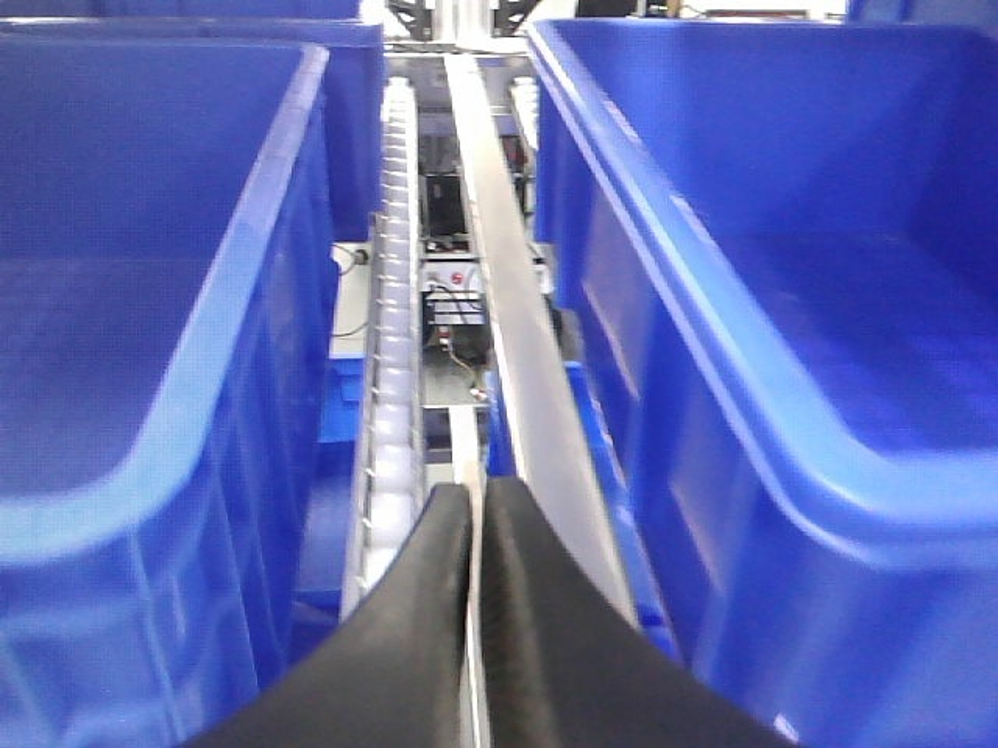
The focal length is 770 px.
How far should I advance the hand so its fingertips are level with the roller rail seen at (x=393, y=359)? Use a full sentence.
Projected onto the approach axis, the distance from the fingertips to the roller rail seen at (x=393, y=359) comes to 36.4 centimetres.
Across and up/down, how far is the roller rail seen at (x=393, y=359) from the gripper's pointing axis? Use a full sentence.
The sideways and vertical offset from the gripper's axis to the roller rail seen at (x=393, y=359) is 5.2 centimetres to the left and 12.6 centimetres down.
